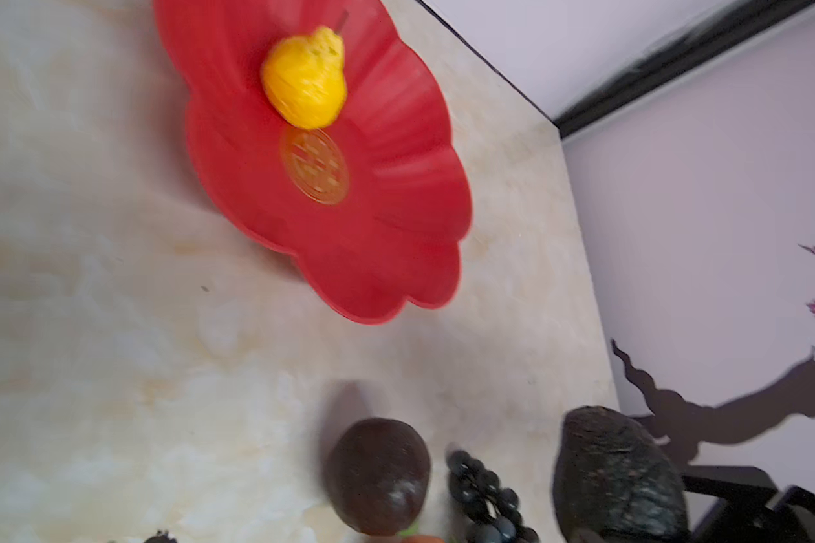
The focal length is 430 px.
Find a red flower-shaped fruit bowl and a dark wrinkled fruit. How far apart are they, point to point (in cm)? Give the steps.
Red flower-shaped fruit bowl: at (350, 196), depth ≈ 33.6 cm
Dark wrinkled fruit: at (376, 476), depth ≈ 23.1 cm
Gap across the image ≈ 16.8 cm
Depth gap = 33.6 - 23.1 = 10.5 cm
Total distance = √(gap across the image² + depth gap²) = √(16.8² + 10.5²) = 19.8 cm
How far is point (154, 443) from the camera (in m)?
0.20
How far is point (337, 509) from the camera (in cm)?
24.2
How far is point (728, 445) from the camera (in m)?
0.61
